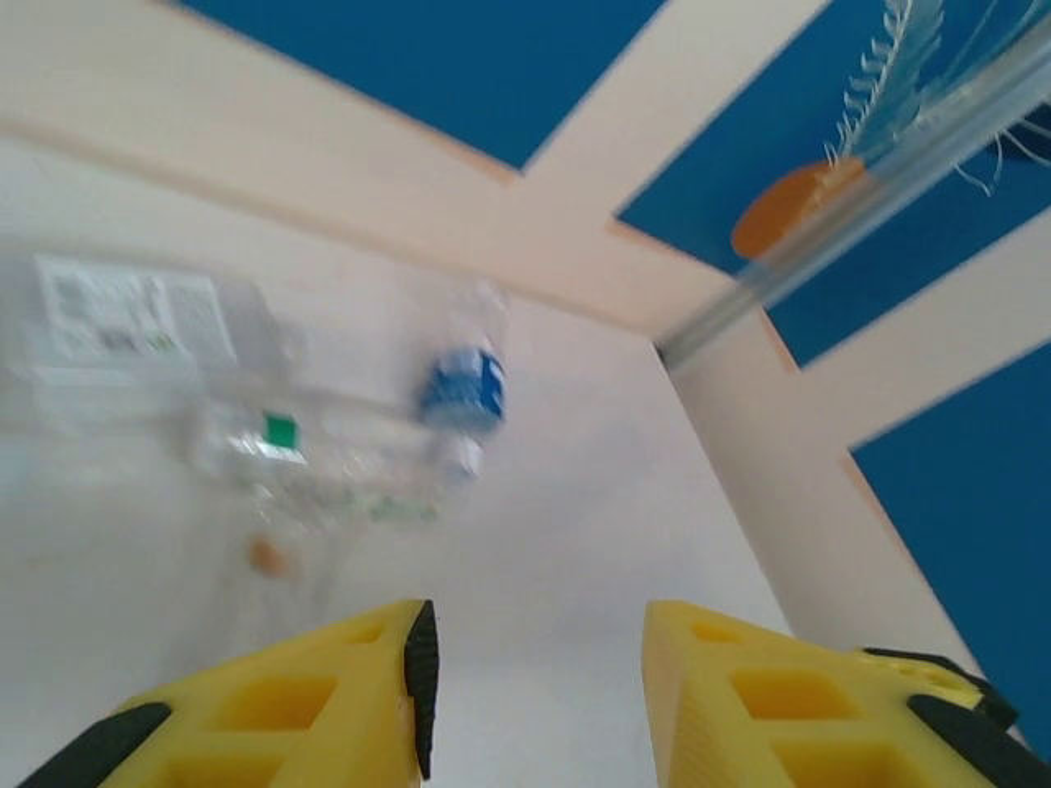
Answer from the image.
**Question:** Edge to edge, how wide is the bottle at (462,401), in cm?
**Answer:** 5.1 centimetres

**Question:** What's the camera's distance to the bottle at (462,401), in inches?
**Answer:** 18.5 inches

